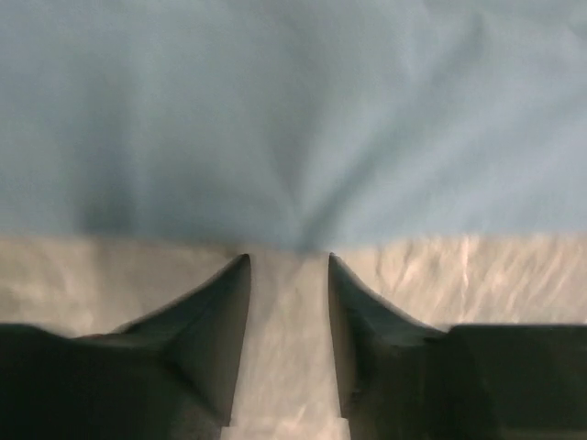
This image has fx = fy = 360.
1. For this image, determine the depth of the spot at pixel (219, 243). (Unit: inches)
It's about 5.7 in away.
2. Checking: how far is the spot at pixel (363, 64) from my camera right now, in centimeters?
The camera is 12.7 cm from the spot at pixel (363, 64).
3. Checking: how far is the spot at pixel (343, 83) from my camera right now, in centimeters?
Somewhere near 12.8 cm.
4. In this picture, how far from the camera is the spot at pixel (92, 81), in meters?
0.100 m.
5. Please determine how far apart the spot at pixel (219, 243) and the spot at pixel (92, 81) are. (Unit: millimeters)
Estimated: 71 mm.
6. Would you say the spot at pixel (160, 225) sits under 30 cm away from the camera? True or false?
true
